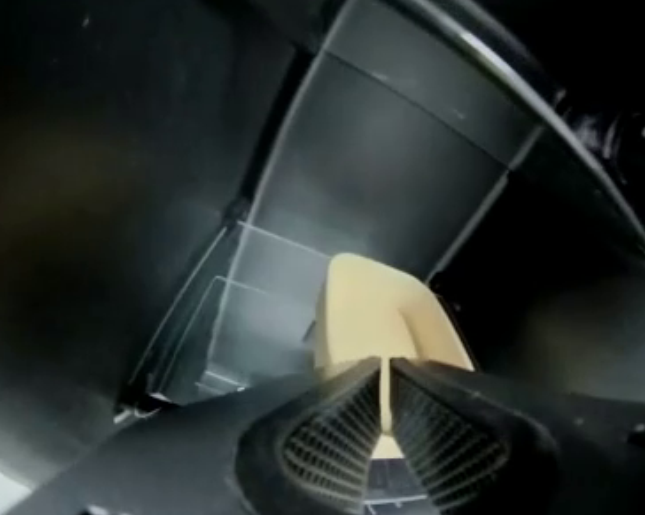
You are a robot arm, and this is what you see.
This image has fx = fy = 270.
Operator: Point (325, 200) is how far from the camera (centimetres)? Round it. Return JSON.
Robot: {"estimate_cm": 32}
Operator: Estimate the distance between the camera and point (339, 52). (Unit: centimetres) Round it. Return JSON.
Robot: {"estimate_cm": 23}
Operator: Distance between point (601, 333) and point (511, 130) please
(Unit: centimetres) Round it. Return JSON.
Robot: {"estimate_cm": 25}
Operator: Can you tell how far point (277, 218) is from the camera (centimetres)? Round it. Return JSON.
Robot: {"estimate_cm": 34}
Operator: How far is it from point (447, 108) over to point (339, 52) (centimetres)? Round it. Return JSON.
Robot: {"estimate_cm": 13}
